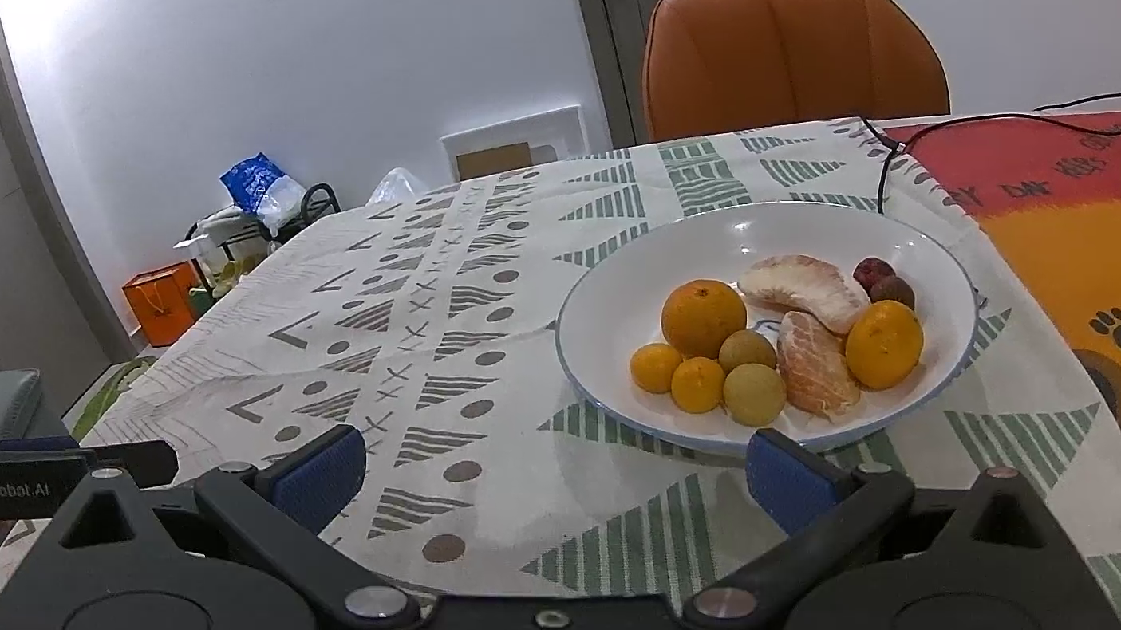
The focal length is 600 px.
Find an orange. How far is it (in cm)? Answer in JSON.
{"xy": [702, 314], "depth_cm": 28.0}
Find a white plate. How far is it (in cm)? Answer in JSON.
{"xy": [609, 314], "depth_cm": 31.7}
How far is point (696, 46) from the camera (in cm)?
78.5
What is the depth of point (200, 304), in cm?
213.5
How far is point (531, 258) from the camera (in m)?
0.447
